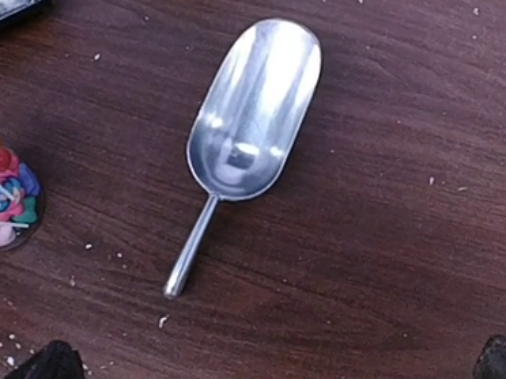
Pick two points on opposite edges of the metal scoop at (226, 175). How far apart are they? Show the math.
Real span ≈ 17.7 cm
Endpoints: (176, 296), (290, 21)
Apparent span = sqrt((290 - 176)^2 + (296 - 21)^2) = 298 px
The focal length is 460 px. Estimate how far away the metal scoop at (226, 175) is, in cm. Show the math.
Depth = focal length * real span / apparent span = 460 * 17.7 / 298 = 27.3 cm
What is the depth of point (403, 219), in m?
0.287
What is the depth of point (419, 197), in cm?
29.5
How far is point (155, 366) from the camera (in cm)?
23.4
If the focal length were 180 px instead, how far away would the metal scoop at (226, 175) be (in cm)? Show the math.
Depth = focal length * real span / apparent span = 180 * 17.7 / 298 = 10.7 cm
